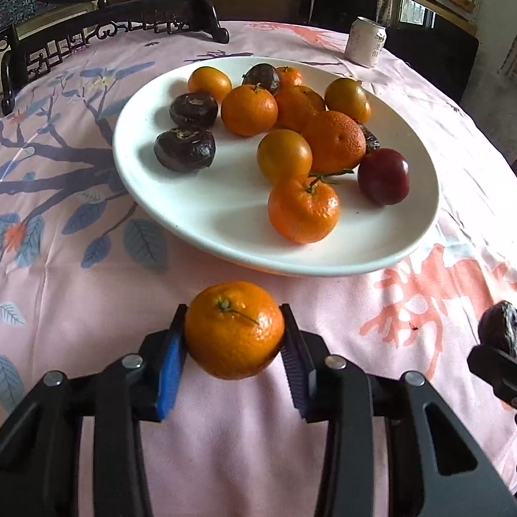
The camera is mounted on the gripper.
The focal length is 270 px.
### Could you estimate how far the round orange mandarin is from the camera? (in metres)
0.092

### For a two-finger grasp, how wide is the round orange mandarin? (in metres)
0.039

